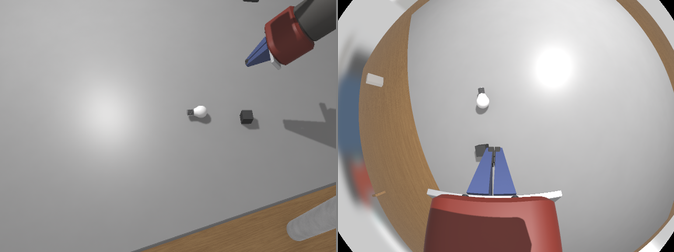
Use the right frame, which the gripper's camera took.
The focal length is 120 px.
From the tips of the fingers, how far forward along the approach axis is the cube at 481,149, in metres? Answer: That'd be 0.068 m.
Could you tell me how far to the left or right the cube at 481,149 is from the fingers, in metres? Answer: From here, 0.036 m to the left.
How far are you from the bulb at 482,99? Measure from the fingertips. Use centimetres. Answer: I'd put it at 13.5 cm.
